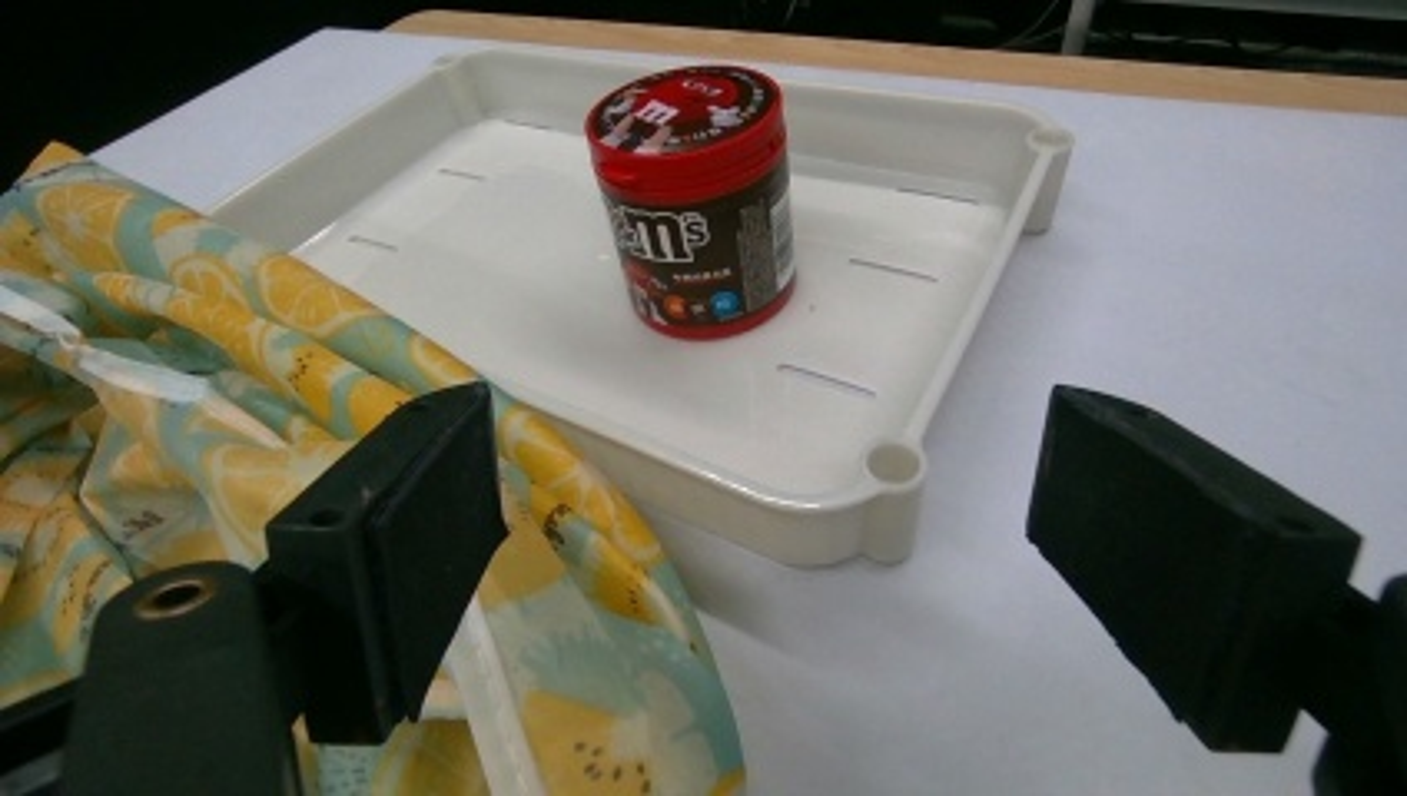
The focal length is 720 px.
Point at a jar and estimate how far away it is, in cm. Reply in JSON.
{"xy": [695, 200], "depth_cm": 22.1}
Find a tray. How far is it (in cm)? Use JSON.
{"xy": [927, 184], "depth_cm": 31.0}
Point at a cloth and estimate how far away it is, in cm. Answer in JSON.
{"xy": [200, 349], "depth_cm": 21.4}
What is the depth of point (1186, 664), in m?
0.071
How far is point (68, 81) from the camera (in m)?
0.720
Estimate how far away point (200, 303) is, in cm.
20.8
